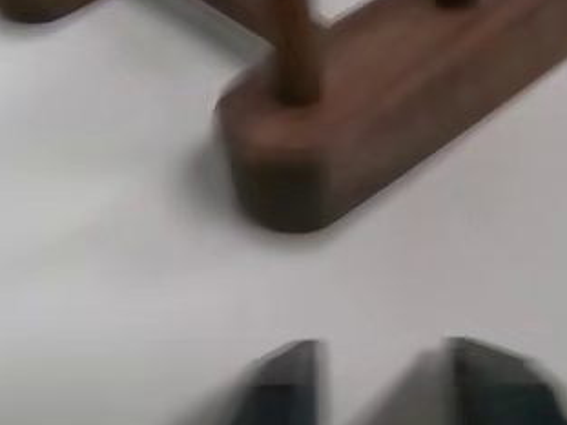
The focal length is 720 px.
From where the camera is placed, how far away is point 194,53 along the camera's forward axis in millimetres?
175

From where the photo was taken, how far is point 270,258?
0.419 feet

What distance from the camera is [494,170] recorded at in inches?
5.38

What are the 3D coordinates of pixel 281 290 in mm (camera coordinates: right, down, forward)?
(0, 13, 122)

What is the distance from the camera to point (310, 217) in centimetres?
12.8

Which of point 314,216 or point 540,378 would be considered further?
point 314,216

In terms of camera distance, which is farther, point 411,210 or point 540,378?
point 411,210

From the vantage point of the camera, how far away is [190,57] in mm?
174

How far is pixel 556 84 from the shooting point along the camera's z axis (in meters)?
0.152

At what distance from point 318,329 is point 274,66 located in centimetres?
4.5

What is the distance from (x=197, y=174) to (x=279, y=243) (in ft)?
0.083

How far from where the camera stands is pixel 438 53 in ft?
0.436

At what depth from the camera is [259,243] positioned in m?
0.131

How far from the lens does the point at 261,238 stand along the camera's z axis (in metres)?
0.131

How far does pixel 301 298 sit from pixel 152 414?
0.031 meters

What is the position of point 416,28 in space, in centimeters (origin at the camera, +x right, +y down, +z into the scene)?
(2.5, -3.4, 13.9)

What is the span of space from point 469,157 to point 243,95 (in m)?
0.045

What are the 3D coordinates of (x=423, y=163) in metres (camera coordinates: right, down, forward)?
(0.027, -0.009, 0.141)

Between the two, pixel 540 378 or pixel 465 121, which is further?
pixel 465 121

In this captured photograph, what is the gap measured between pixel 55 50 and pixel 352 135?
0.307 ft
